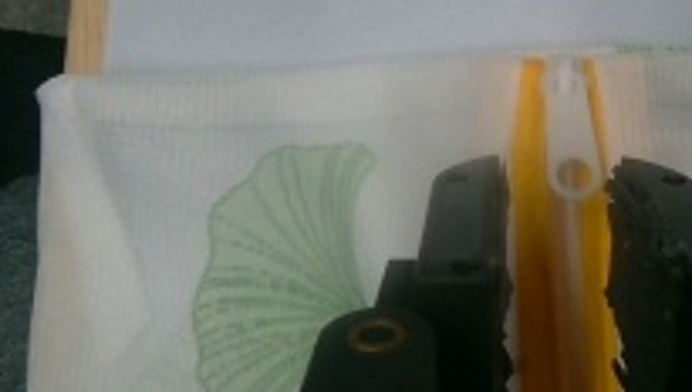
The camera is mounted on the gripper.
Please estimate how far the spot at (686, 346) lies from the spot at (393, 187). Report lengths in millimetres.

about 54 mm

Say the depth of the spot at (686, 346). Report lengths in millimetres.

about 68 mm

Which is at less depth: the spot at (15, 140) or the spot at (393, 187)?

the spot at (393, 187)

What's the distance to the spot at (400, 187) from the camera position (millimetres)?

about 112 mm

